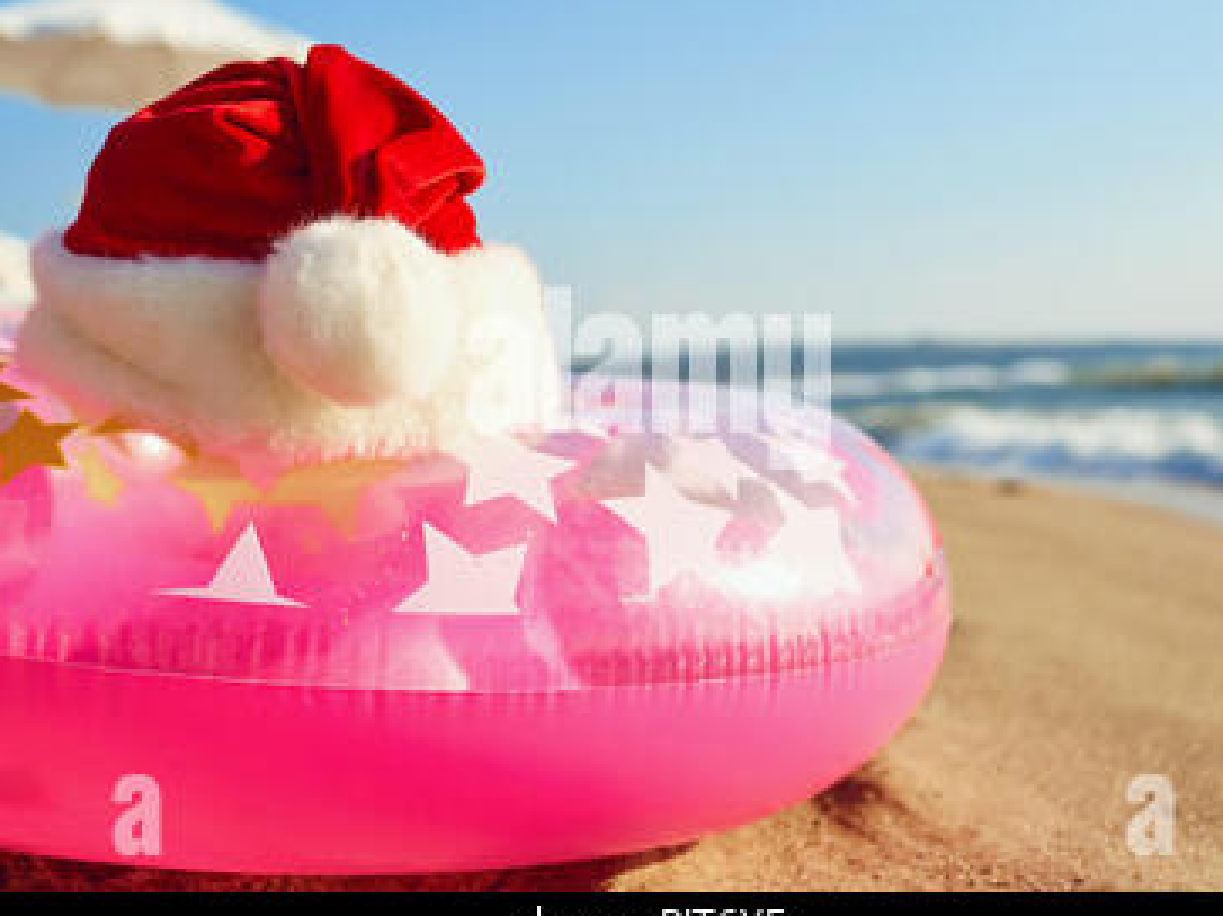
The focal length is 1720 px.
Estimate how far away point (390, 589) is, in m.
0.85
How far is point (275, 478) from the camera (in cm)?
89.2
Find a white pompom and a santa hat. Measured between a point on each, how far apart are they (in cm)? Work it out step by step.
White pompom: at (359, 312), depth ~ 84.0 cm
Santa hat: at (292, 272), depth ~ 85.1 cm
Offset in the image plane ~ 4.1 cm
Depth offset = 85.1 - 84.0 = 1.1 cm
Total distance = sqrt(offset in the image plane**2 + depth offset**2) = sqrt(4.1**2 + 1.1**2) = 4.2 cm
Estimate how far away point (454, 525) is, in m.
0.88
